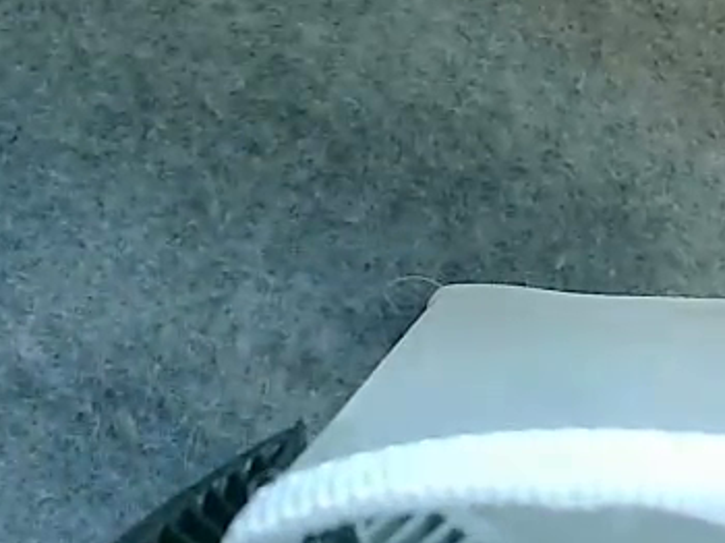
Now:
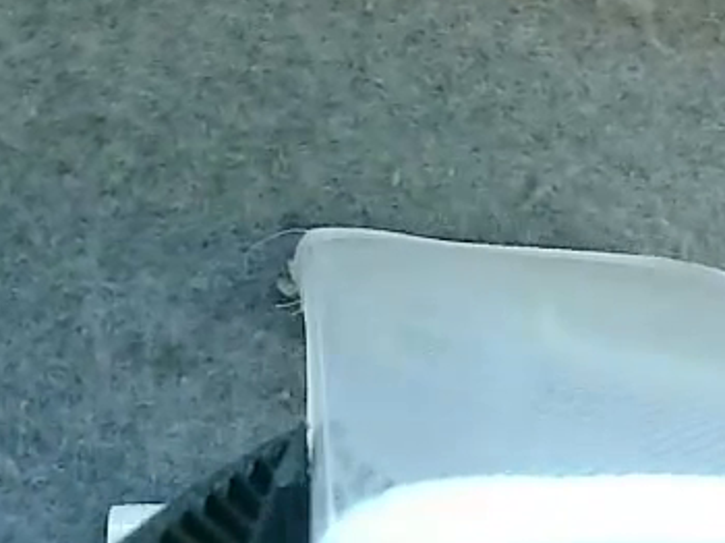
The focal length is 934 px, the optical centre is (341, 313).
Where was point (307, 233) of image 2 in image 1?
[457, 285]
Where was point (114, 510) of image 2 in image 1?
hidden
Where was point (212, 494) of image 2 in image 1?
on the gripper
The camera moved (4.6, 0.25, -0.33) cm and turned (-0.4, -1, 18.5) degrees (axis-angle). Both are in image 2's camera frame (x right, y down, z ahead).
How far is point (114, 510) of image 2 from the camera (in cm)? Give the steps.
Same point in image 1: hidden, so can't triangulate
Depth by eye ≈ 23.7 cm
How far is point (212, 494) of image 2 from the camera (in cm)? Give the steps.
Same point in image 1: it moves with the camera, so can't triangulate
Depth by eye ≈ 11.8 cm
